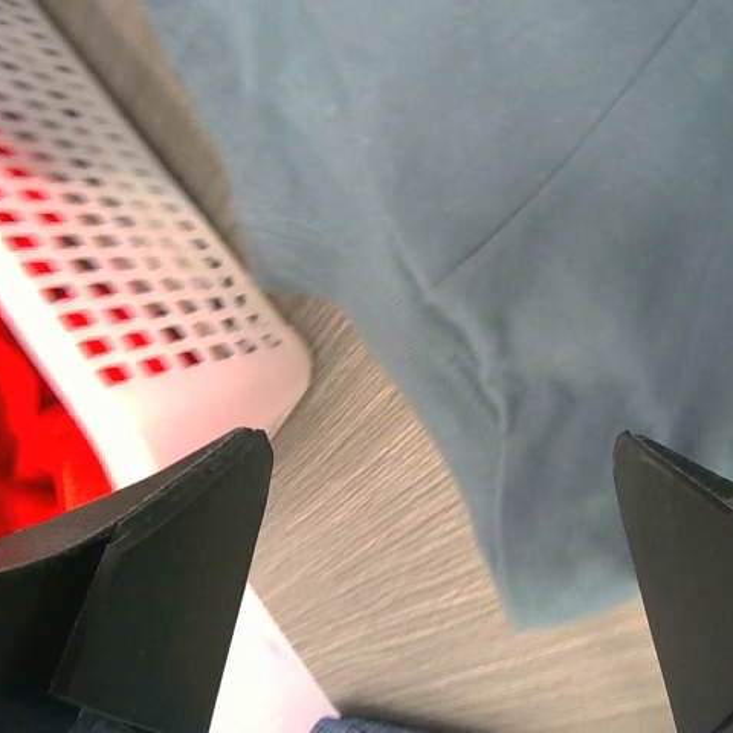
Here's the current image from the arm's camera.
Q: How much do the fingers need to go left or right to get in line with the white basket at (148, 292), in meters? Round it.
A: Left: 0.10 m
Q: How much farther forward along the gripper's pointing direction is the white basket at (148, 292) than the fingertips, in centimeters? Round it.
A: 7 cm
